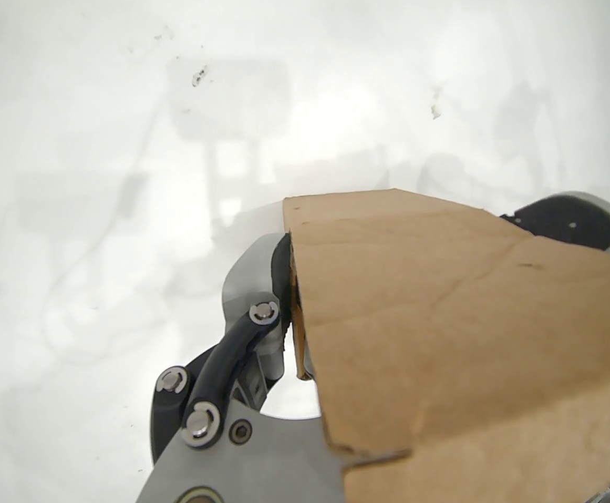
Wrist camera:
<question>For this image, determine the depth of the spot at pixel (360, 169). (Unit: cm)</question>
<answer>18.3 centimeters</answer>
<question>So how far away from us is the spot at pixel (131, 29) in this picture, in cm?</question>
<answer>12.2 centimeters</answer>
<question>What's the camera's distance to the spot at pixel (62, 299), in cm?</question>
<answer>15.1 centimeters</answer>
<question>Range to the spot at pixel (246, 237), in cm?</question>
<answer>17.5 centimeters</answer>
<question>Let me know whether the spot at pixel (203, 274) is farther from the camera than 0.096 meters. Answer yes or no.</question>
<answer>yes</answer>
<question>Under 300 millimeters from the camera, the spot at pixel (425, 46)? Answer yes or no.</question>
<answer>yes</answer>
